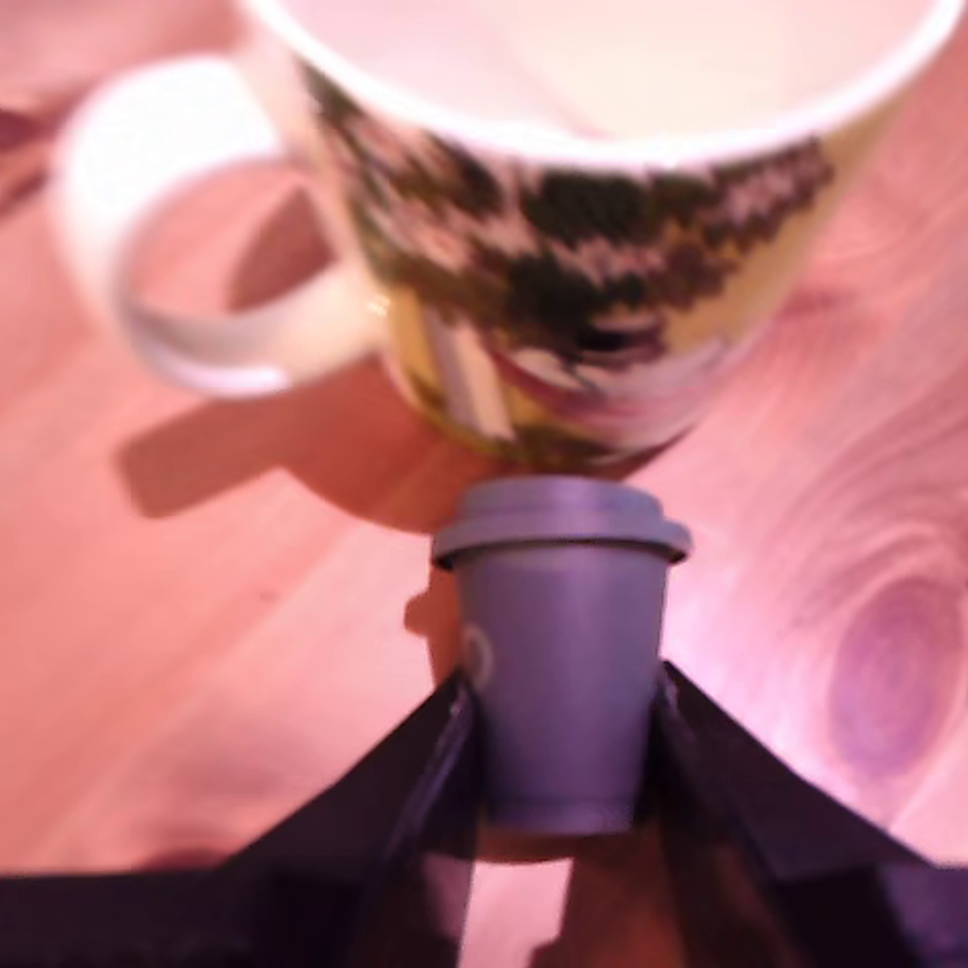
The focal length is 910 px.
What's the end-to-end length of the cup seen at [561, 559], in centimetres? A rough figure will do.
About 4 cm, I think.
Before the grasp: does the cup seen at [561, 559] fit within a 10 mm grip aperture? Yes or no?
No
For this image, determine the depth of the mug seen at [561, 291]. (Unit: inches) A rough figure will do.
The depth is 4 in.
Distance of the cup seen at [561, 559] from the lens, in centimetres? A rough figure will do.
About 11 cm from the camera.
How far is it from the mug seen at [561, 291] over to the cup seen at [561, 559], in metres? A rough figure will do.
~0.03 m
